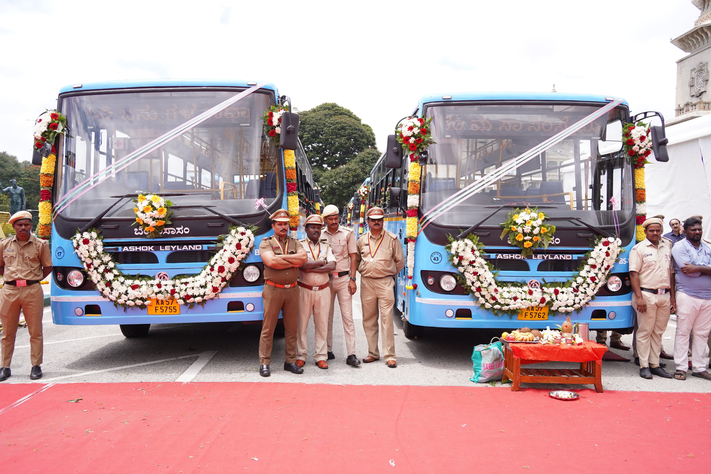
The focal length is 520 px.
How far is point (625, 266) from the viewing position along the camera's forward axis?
20.2 feet

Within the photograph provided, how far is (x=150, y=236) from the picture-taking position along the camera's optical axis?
5.87 m

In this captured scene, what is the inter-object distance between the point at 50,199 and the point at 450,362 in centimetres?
523

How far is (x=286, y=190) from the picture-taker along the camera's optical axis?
21.1 ft

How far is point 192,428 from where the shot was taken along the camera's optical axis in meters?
4.31

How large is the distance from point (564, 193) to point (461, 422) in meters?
3.18

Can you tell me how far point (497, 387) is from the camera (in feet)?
18.4

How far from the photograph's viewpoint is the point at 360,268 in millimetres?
6566

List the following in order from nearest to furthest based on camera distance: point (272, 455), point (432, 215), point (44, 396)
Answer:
1. point (272, 455)
2. point (44, 396)
3. point (432, 215)

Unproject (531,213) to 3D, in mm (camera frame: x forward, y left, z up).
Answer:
(5953, -2015, 264)

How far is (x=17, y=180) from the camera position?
5925cm

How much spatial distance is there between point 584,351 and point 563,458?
1.92 meters

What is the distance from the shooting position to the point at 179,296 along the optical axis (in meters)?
5.91

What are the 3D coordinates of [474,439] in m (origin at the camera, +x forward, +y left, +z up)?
(4.12, -0.94, -1.60)

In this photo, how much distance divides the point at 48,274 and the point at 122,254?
2.69ft

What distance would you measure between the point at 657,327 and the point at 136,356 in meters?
6.50

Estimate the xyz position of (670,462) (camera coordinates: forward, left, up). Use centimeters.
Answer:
(372, -225, -161)

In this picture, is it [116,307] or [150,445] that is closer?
[150,445]

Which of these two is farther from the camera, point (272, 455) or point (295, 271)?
point (295, 271)

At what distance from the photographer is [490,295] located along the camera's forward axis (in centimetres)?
597

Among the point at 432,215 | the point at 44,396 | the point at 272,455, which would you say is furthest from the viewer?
the point at 432,215

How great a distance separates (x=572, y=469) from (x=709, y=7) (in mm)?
47565

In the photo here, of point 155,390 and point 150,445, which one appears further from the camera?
point 155,390
